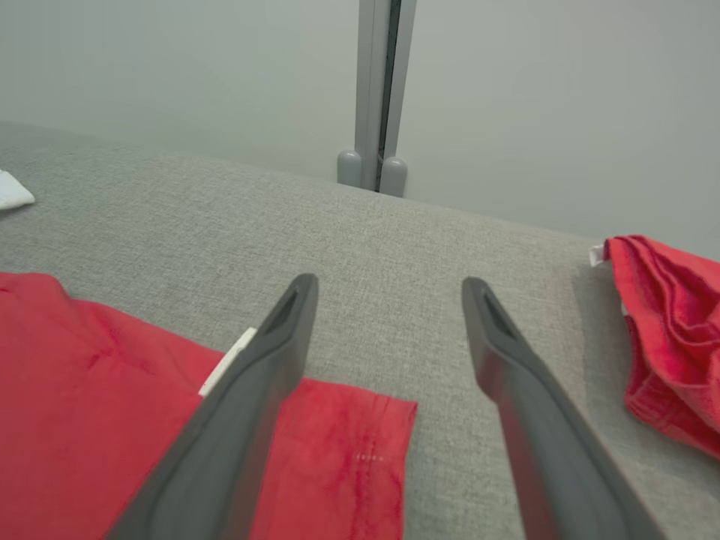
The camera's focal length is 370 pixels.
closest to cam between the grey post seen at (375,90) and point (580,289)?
Point (580,289).
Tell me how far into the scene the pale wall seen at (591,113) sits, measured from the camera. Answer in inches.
17.2 inches.
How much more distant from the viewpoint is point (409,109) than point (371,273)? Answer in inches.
11.7 inches.
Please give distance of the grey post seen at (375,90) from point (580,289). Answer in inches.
16.0 inches.
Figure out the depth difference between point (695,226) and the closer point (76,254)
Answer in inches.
10.7 inches.
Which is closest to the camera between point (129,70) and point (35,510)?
Point (35,510).
